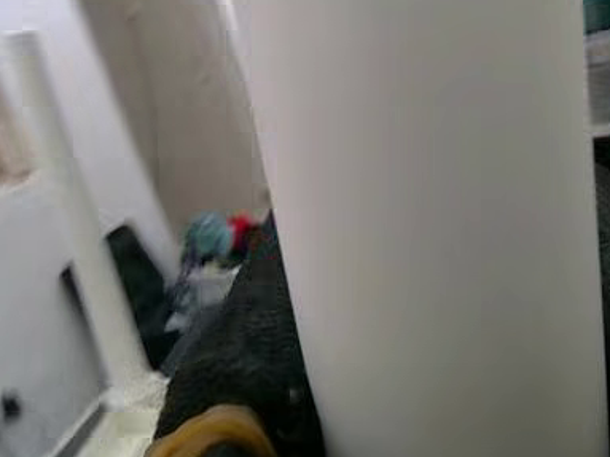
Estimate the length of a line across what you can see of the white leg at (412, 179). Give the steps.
Real size ≈ 3.2 cm
Edge pixels: (270, 189), (592, 167)
Size in the image = √((592 − 270)² + (189 − 167)²) = 323 px
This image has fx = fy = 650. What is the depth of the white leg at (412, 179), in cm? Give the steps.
Depth = focal length × real size ÷ size in the image = 650 × 3.2 ÷ 323 = 6.4 cm
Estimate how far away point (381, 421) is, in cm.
5.8
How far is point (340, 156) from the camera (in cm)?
6.3
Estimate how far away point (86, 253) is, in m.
0.587
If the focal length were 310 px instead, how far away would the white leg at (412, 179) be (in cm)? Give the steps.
Depth = focal length × real size ÷ size in the image = 310 × 3.2 ÷ 323 = 3.1 cm
